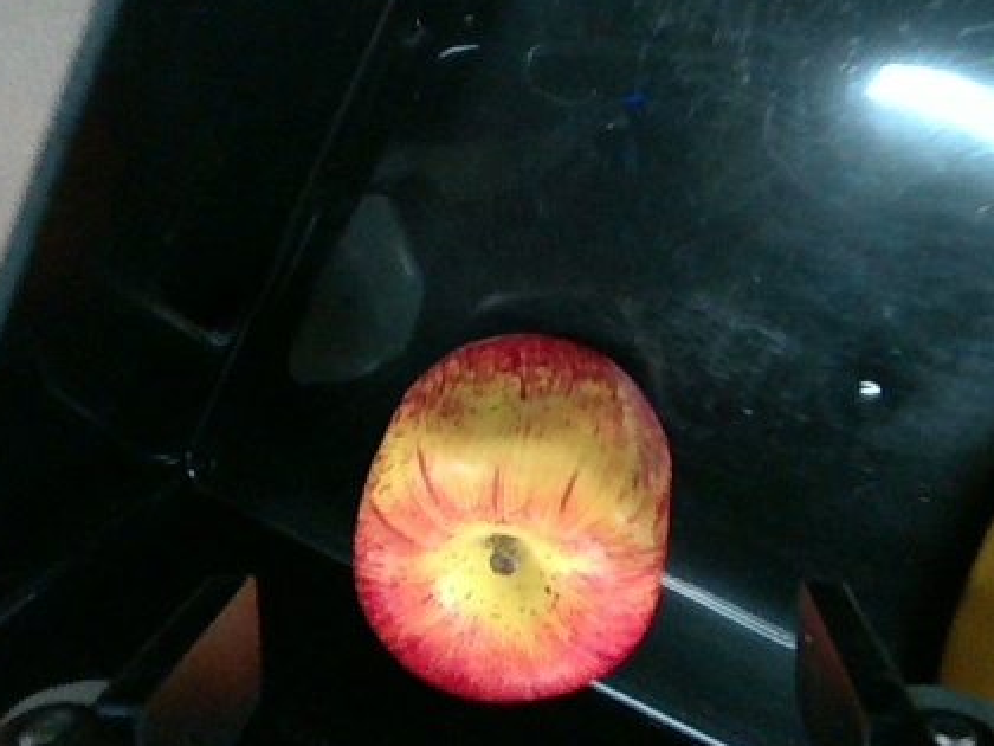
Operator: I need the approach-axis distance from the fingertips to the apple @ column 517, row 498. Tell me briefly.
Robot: 1.1 cm in the pointing direction.
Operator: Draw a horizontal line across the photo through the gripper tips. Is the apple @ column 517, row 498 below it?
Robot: No.
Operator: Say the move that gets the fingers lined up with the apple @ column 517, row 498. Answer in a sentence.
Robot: 0.2 cm left and 2.1 cm up should do it.
